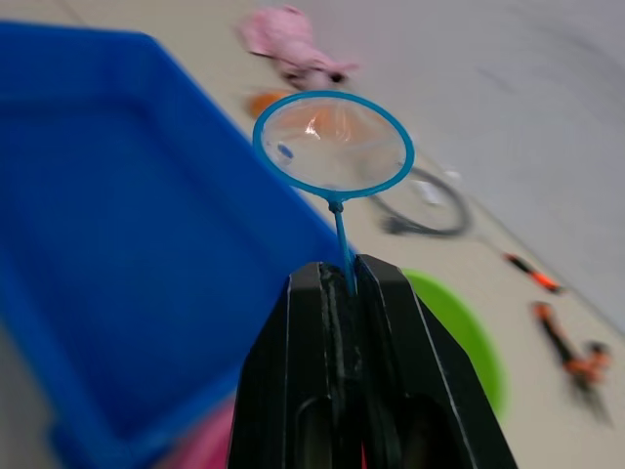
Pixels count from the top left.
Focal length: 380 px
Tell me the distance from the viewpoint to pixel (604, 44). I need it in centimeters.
46.4 cm
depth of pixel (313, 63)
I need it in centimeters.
60.4 cm
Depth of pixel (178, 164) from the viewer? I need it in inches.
13.2 in
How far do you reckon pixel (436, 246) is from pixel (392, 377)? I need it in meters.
0.431 m
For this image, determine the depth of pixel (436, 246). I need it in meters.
0.468 m
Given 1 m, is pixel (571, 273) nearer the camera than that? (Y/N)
Y
